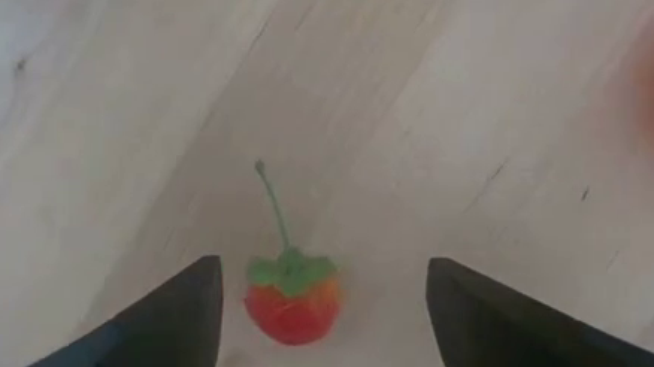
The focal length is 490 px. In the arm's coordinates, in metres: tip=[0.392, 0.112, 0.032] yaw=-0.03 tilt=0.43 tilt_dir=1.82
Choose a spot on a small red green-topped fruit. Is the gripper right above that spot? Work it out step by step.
Small red green-topped fruit: at (291, 299)
Spot straight below the gripper: (319, 275)
Error right in the picture ≈ -0.008 m
Error up in the picture ≈ -0.006 m
Picture right, in the arm's axes = (cos(yaw), sin(yaw)) = (cos(-0.03), sin(-0.03)) = (1.000, -0.030)
Picture up, in the arm's axes = (-sin(yaw), cos(yaw)) = (0.030, 1.000)
Move = error right · picture right + error up · picture up = -0.008 · (1.000, -0.030) + (-0.006) · (0.030, 1.000) = (-0.008, -0.006) m
Goal = tip + move = (0.392, 0.112) + (-0.008, -0.006) = (0.384, 0.106) m
Distance to move = √((-0.008)² + (-0.006)²) = 0.010 m
Lined up (within 0.02 m)? 0.010 < 0.02, so yes
